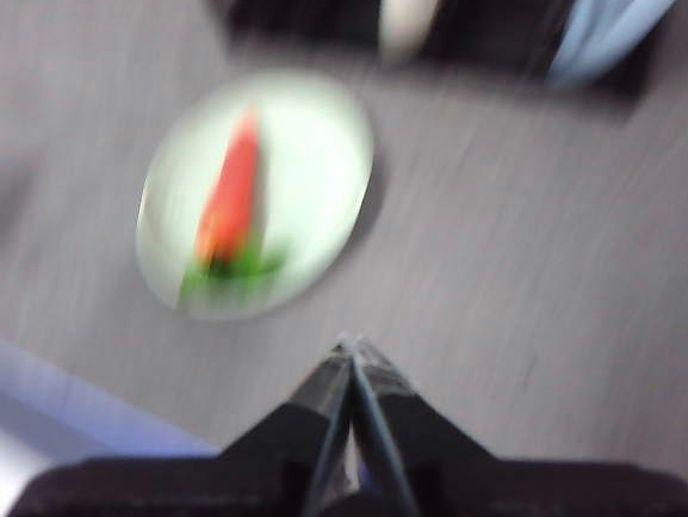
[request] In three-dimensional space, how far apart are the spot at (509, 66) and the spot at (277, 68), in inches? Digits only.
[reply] 9.0
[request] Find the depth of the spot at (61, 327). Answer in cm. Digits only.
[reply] 44.8
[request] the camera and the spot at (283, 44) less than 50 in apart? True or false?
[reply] True
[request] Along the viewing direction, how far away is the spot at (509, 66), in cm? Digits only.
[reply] 45.5
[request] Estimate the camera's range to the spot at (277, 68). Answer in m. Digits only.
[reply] 0.543
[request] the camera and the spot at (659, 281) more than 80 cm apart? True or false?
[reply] False
